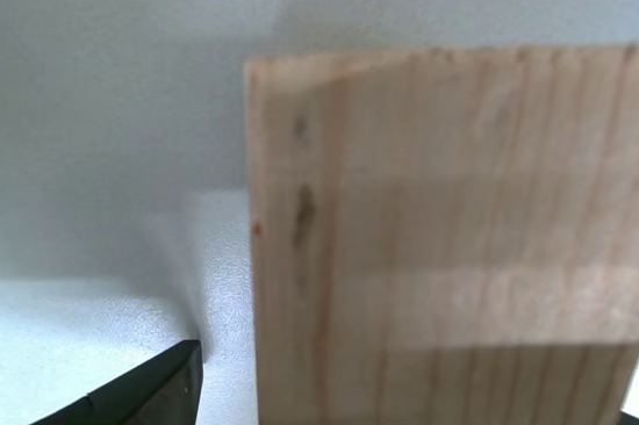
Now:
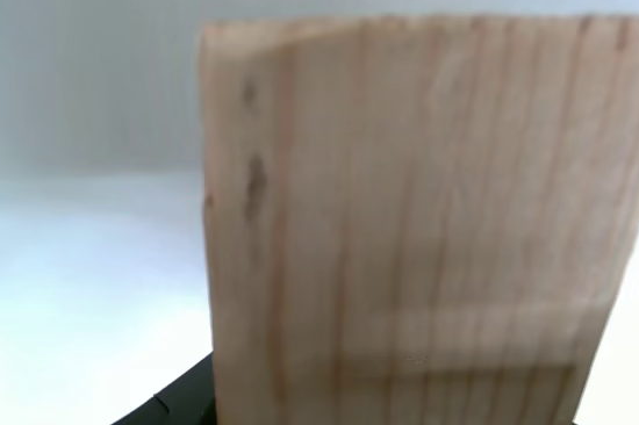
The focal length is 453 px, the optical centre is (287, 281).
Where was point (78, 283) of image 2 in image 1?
out of view
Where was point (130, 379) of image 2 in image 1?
[28, 402]
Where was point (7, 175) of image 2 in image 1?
out of view
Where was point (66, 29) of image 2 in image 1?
out of view
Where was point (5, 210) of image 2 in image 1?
out of view
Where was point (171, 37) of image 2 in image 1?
out of view
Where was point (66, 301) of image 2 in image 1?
out of view
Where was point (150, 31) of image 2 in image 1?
out of view
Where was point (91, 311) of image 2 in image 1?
out of view
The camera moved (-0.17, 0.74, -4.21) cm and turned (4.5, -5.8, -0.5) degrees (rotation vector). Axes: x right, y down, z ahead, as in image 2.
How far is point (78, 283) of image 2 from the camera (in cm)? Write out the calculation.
In image 1: out of view, so can't triangulate
Depth by eye ≈ 16.6 cm
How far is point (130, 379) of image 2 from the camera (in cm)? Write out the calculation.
In image 1: (28, 402)
Lens distortion: small
Corrected for the turn = (28, 402) rotated by (-4.5, 5.8, 0.5) degrees = (79, 432)
Shift in y = 432 − 379 = 53 px
Pixels from centre = 432 − 281 = 151 px
Depth = (focal length × move down − pixels from centre × move ahead) / shift = (453 × 0.74 − 151 × (-4.21)) / 53 = (335.22 − (-635.71)) / 53 = 970.93 / 53 = 18.3 cm
